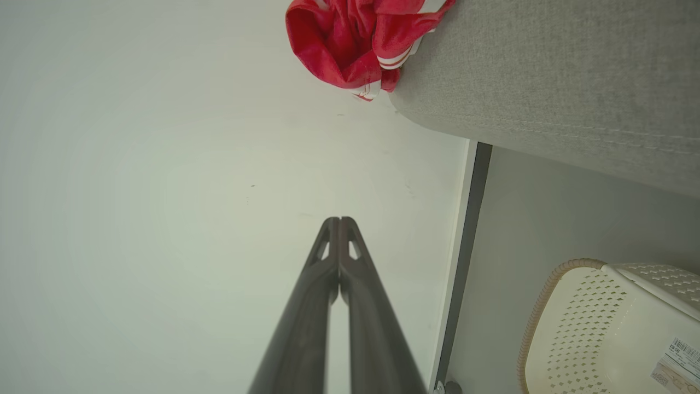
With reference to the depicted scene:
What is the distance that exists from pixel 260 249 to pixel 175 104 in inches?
14.86

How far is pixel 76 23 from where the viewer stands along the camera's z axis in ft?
1.468

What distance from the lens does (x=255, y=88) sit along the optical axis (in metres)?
0.545

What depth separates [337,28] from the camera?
9.13 inches

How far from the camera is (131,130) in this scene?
54.2cm

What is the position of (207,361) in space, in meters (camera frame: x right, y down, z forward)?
(-0.457, 0.459, 0.840)

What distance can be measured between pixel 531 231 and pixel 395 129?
375 mm

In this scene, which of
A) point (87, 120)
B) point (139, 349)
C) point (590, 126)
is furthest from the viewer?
point (139, 349)

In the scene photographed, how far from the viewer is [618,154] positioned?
0.433 feet

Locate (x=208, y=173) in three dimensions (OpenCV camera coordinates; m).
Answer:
(-0.324, -0.103, 0.604)

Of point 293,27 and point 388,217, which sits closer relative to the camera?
point 293,27

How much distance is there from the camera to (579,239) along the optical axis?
0.465 metres

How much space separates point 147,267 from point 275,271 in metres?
0.328

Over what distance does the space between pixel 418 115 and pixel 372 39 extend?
0.455ft

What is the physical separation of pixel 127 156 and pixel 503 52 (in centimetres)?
70.6

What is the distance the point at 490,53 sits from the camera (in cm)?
17.3

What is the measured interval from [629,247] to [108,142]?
0.973 m

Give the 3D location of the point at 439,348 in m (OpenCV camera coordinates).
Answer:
(0.314, 0.455, 0.926)

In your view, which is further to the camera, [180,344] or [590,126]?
[180,344]

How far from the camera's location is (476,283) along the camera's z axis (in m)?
0.774

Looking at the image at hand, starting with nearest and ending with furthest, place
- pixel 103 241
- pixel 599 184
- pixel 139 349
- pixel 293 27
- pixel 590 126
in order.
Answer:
pixel 590 126, pixel 293 27, pixel 599 184, pixel 103 241, pixel 139 349

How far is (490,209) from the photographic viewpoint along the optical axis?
692 millimetres

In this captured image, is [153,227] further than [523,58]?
Yes
